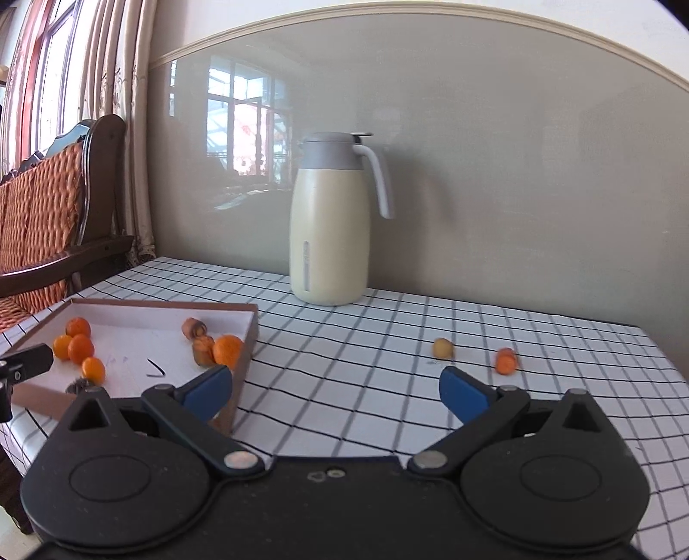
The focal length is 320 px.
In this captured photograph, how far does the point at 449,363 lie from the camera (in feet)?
1.224

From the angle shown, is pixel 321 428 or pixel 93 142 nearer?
pixel 321 428

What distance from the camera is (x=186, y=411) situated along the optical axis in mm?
73

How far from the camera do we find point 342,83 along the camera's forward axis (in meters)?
0.510

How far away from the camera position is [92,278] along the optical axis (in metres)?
0.626

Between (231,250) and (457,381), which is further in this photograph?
(231,250)

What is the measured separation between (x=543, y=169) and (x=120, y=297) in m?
0.805

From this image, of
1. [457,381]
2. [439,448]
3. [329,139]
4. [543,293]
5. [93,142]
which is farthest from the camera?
[93,142]

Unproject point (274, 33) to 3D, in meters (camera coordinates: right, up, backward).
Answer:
(-0.131, 0.547, -0.505)

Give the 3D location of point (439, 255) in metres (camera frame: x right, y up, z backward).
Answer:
(0.187, 0.068, -0.565)

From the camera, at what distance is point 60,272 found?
0.509 metres

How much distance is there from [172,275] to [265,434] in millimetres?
491

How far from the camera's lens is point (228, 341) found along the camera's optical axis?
0.342 m

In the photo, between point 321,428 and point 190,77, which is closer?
point 321,428

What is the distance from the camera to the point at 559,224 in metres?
0.467

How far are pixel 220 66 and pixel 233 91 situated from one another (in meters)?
0.088

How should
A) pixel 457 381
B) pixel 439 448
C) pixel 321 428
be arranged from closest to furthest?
pixel 439 448 → pixel 457 381 → pixel 321 428

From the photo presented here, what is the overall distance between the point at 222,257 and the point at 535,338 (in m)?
0.667

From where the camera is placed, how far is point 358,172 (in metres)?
0.460

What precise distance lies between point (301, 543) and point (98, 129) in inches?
35.56

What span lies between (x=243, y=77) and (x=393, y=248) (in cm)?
49.4

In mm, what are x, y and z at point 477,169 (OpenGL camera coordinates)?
(244, 214, -490)

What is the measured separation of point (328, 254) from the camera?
0.481 meters
